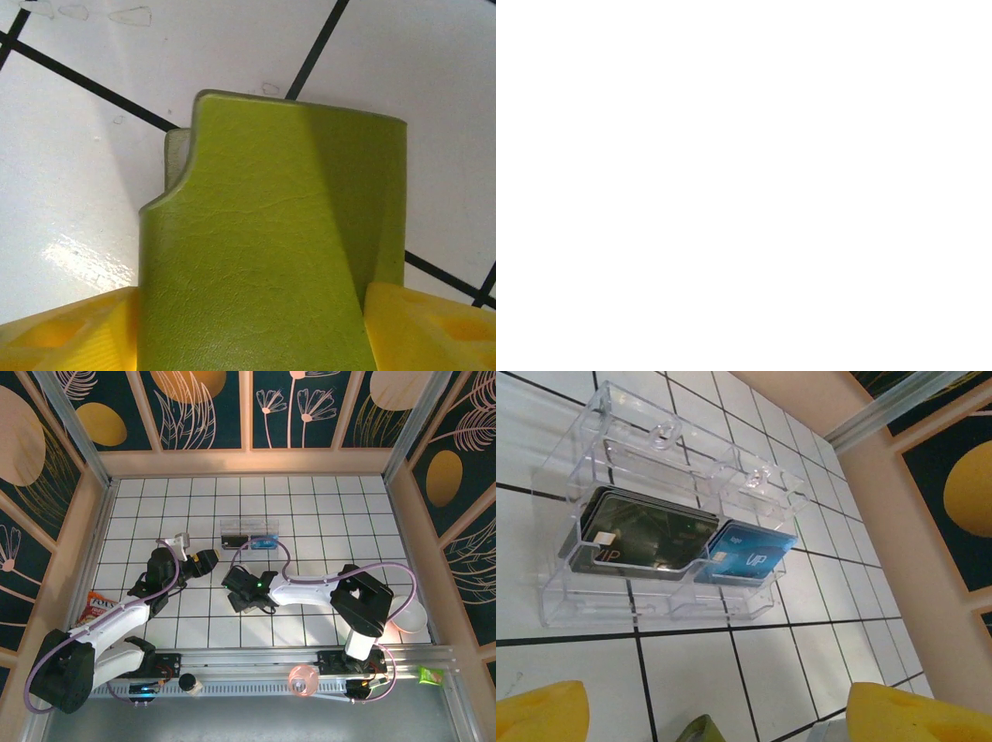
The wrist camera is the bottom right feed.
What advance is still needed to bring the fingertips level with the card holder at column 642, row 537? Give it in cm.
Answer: 13.8 centimetres along the approach axis.
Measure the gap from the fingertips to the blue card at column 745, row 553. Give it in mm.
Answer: Close to 207 millimetres.
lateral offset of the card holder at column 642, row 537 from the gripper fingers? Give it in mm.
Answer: Something like 43 millimetres left.
